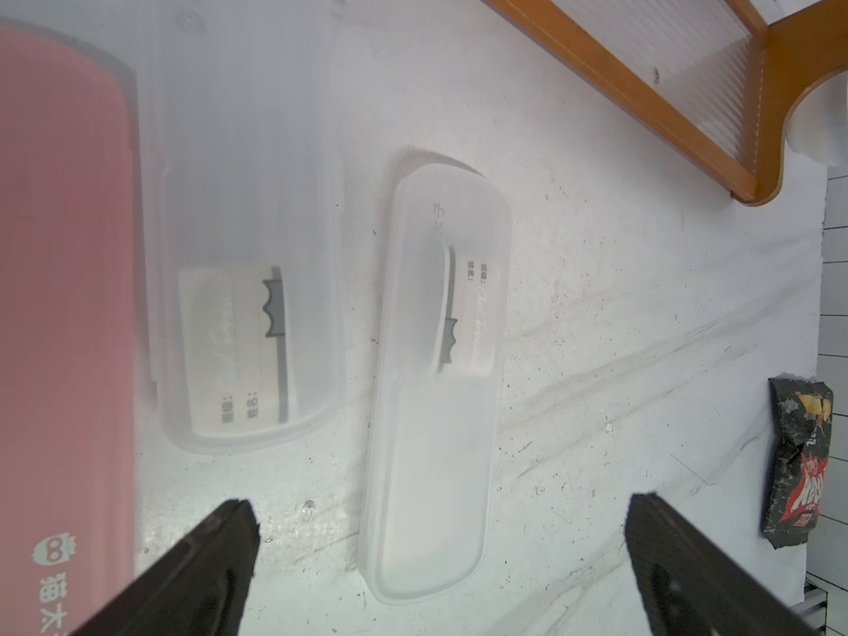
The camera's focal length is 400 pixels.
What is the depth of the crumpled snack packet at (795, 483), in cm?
47.2
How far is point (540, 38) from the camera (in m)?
0.256
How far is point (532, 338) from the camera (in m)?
0.273
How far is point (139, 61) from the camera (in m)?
0.156
